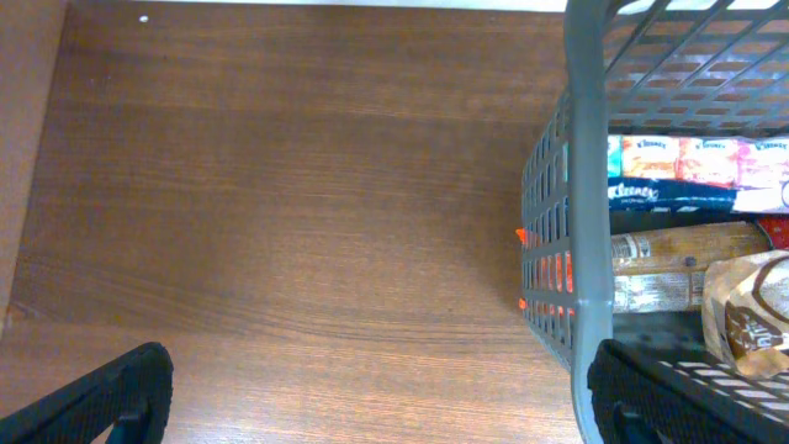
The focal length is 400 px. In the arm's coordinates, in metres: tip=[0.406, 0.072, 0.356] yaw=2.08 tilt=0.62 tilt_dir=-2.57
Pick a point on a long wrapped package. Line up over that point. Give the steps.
Long wrapped package: pixel (667, 247)
Going straight down, the gripper lands at: (410, 305)
Error right in the picture ≈ 0.253 m
Error up in the picture ≈ 0.060 m
Picture right, in the arm's axes = (cos(yaw), sin(yaw)) = (cos(2.08), sin(2.08)) = (-0.487, 0.873)
Picture up, in the arm's axes = (-sin(yaw), cos(yaw)) = (-0.873, -0.487)
Move = error right * picture right + error up * picture up = 0.253 * (-0.487, 0.873) + 0.060 * (-0.873, -0.487) = (-0.176, 0.192) m
Target = tip + move = (0.406, 0.072) + (-0.176, 0.192) = (0.230, 0.264) m
Distance to move = sqrt((-0.176)^2 + 0.192^2) = 0.260 m
Already lined up (within 0.02 m)? 0.260 >= 0.02, so no
